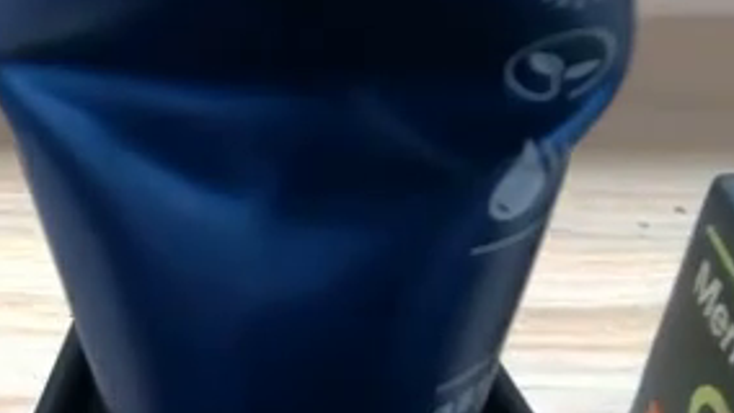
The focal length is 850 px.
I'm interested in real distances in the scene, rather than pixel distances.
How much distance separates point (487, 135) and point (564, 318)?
0.246 meters

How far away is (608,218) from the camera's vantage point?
33.0 centimetres

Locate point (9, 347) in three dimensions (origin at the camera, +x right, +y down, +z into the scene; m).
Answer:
(-0.117, 0.046, 0.259)

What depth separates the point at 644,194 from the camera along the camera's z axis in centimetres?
34.3

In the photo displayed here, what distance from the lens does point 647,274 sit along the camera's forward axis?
0.306 meters

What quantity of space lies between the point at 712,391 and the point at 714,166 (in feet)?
0.694

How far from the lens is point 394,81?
48 millimetres

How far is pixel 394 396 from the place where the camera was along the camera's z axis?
56 millimetres

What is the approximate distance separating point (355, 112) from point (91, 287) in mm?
21

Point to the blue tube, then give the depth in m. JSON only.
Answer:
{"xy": [306, 169], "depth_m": 0.048}

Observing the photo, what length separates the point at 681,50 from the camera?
0.432 m

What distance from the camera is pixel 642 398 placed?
0.197m

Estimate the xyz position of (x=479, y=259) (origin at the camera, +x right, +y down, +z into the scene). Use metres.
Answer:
(0.007, 0.003, 0.053)

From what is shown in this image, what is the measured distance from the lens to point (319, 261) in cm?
5.0
